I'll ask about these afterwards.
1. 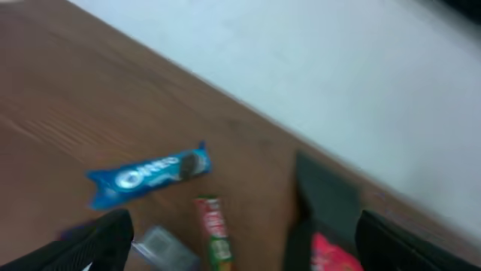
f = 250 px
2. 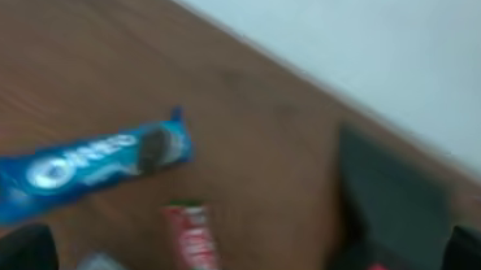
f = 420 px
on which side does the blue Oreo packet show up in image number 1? left
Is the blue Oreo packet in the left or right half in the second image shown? left
